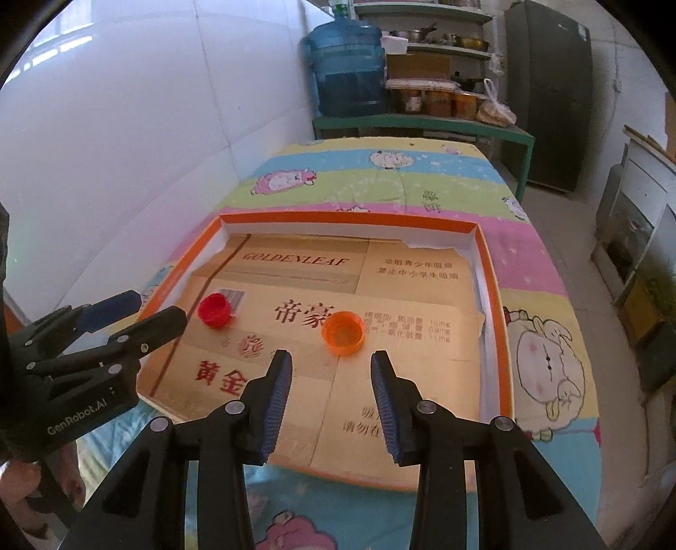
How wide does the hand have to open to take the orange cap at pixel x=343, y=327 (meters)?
0.031 meters
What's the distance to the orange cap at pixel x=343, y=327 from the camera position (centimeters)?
19.0 centimeters
